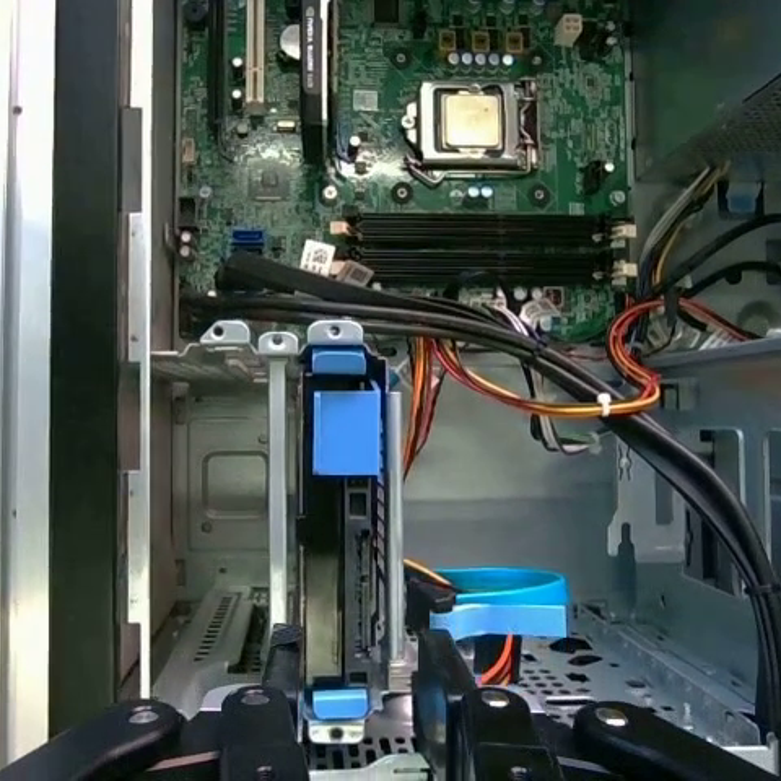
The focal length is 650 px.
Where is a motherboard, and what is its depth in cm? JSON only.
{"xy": [407, 145], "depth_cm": 34.8}
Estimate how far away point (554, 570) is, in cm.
35.8
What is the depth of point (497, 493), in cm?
35.9
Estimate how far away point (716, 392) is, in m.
0.278
